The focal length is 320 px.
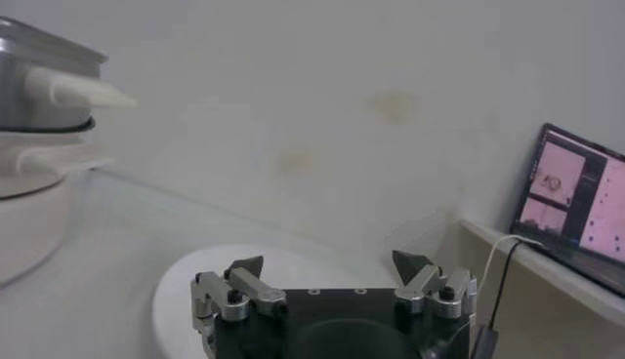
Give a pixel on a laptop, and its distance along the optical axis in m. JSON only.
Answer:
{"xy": [576, 195], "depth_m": 0.717}

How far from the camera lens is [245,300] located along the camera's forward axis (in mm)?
149

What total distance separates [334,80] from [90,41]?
17.73 inches

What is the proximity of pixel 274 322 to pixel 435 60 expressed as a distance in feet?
2.099

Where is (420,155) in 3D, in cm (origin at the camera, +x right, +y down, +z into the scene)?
(22.2, -6.3, 67.9)

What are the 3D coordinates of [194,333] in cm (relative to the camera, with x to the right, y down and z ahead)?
(-11.4, 13.9, 30.2)

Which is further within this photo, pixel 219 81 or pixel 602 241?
pixel 602 241

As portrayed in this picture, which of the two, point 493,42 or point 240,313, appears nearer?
point 240,313

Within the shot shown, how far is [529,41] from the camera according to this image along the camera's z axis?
0.659 metres

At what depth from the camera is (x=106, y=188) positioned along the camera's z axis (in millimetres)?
546

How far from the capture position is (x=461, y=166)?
69.6 centimetres

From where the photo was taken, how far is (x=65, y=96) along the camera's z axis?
23.6cm

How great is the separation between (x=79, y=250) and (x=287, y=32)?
0.480m

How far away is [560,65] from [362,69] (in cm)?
43.5

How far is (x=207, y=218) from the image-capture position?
0.583 metres

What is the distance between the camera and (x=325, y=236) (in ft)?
2.263

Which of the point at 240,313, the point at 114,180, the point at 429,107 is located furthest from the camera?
the point at 429,107

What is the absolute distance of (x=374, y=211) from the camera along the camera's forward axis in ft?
2.272
